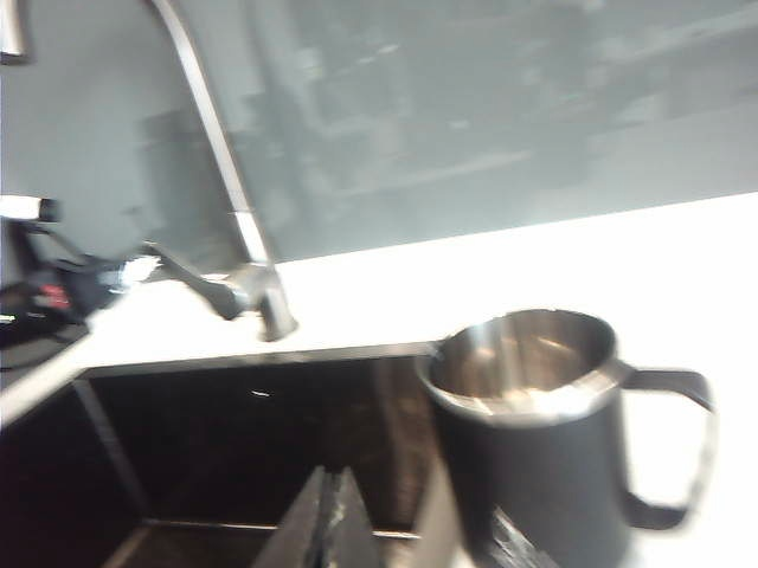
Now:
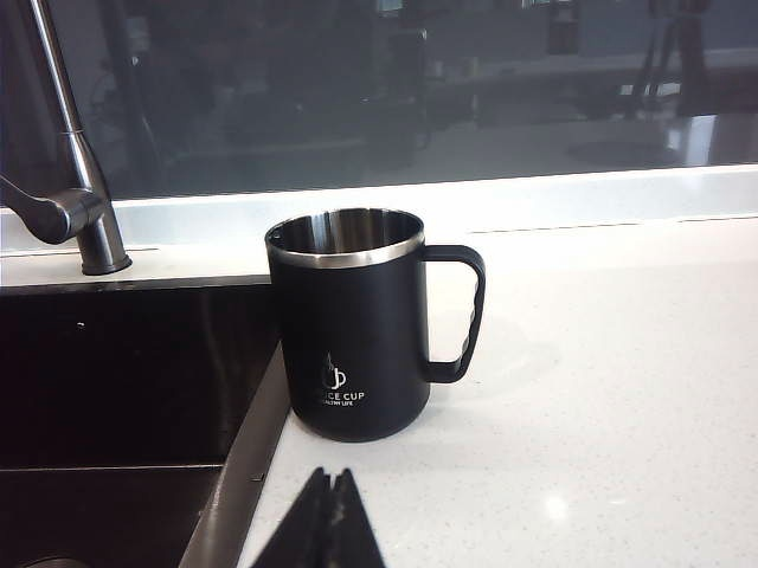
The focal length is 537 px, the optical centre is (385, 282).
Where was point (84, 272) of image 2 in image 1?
[258, 338]
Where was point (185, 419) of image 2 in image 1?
[363, 489]
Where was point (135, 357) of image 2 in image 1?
[312, 428]
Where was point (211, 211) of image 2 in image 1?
[373, 267]
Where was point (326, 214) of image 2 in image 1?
[494, 322]
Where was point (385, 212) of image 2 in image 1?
[568, 313]
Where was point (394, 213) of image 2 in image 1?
[580, 316]
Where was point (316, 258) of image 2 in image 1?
[487, 415]
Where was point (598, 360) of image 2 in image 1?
out of view
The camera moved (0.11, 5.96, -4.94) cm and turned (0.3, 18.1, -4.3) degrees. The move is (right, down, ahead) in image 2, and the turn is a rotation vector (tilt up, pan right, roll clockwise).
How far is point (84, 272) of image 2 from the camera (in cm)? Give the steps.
In image 1: (258, 338)
Lens distortion: small
Corrected for the turn = (258, 338) rotated by (-0.3, -18.1, 4.3) degrees = (52, 331)
Parallax in y = 331 − 272 = 59 px
Pixels from centre = 331 − 282 = 49 px
Depth = (focal length × move down − pixels from centre × move ahead) ÷ parallax = (537 × 5.96 − 49 × (-4.94)) ÷ 59 = (3200.52 − (-242.06)) ÷ 59 = 3442.58 ÷ 59 = 58.3 cm
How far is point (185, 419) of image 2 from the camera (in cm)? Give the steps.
In image 1: (363, 489)
Lens distortion: small
Corrected for the turn = (363, 489) rotated by (-0.3, -18.1, 4.3) degrees = (167, 498)
Parallax in y = 498 − 419 = 79 px
Pixels from centre = 498 − 282 = 216 px
Depth = (focal length × move down − pixels from centre × move ahead) ÷ parallax = (537 × 5.96 − 216 × (-4.94)) ÷ 79 = (3200.52 − (-1067.04)) ÷ 79 = 4267.56 ÷ 79 = 54.0 cm
